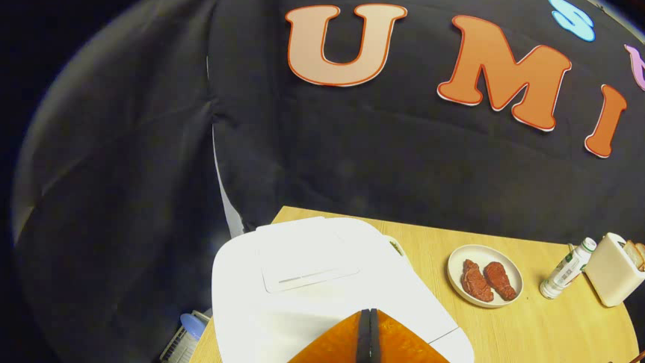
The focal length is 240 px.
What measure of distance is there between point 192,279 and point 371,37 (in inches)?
41.98

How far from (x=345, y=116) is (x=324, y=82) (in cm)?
11.8

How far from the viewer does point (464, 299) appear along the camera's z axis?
355mm

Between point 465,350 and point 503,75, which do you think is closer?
point 465,350

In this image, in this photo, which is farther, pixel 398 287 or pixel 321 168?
pixel 321 168

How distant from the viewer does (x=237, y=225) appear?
3.359 feet

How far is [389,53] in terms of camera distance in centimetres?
47.9

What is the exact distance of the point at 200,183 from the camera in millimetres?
760

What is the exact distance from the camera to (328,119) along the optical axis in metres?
0.615

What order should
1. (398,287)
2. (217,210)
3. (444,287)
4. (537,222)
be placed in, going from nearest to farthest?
(398,287)
(444,287)
(537,222)
(217,210)

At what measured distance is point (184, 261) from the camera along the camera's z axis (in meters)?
0.727

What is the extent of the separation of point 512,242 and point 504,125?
38.8 cm

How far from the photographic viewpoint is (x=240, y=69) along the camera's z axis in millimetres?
612

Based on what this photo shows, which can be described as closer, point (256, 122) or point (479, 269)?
point (479, 269)

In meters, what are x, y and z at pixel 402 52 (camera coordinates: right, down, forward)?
(0.164, -0.356, 0.468)

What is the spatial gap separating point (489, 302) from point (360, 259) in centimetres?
35.8

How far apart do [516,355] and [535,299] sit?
185 millimetres

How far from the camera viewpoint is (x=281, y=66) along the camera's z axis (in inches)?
23.12

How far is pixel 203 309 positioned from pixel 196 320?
0.115 meters

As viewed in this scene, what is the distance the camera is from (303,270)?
207mm

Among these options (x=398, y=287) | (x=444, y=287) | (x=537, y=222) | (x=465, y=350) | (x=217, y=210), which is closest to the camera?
(x=465, y=350)

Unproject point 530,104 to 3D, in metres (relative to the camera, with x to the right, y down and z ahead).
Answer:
(0.493, -0.254, 0.401)

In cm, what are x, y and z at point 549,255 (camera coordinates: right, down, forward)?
(65.4, 22.3, 42.5)
